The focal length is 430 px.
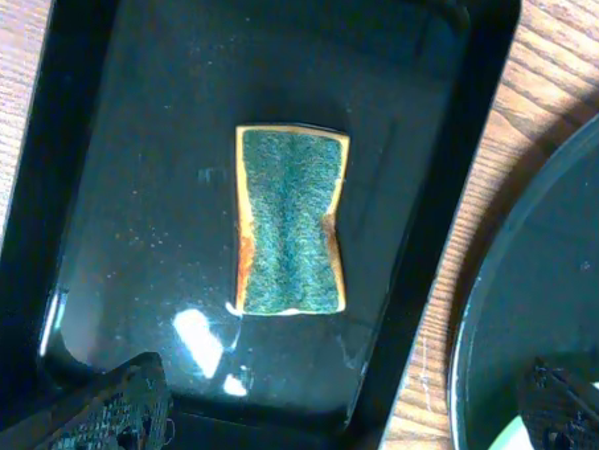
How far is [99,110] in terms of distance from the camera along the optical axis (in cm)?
22.3

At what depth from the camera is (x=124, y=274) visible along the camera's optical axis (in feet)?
0.768

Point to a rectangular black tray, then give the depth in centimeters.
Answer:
(91, 185), 22.8 centimeters

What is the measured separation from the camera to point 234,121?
0.225 m

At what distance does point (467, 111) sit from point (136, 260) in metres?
0.189

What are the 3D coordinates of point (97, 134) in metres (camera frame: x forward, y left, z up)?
(0.224, 0.100, 0.045)

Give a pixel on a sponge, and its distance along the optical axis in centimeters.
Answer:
(291,221), 21.6 centimeters

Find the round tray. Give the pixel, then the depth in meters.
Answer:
[579, 252], 0.238 meters

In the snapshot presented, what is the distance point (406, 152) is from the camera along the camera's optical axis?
23.0 cm

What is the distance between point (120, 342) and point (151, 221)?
6.7cm

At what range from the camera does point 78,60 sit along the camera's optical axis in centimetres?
20.2

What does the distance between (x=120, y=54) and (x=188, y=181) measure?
0.226 ft

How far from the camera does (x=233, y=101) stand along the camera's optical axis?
0.224 metres

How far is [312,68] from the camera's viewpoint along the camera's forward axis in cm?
22.3

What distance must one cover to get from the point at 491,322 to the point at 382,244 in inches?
3.17

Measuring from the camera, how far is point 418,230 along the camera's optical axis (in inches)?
9.07

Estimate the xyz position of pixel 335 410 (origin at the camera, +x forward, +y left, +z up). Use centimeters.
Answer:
(24.9, -2.1, -10.8)
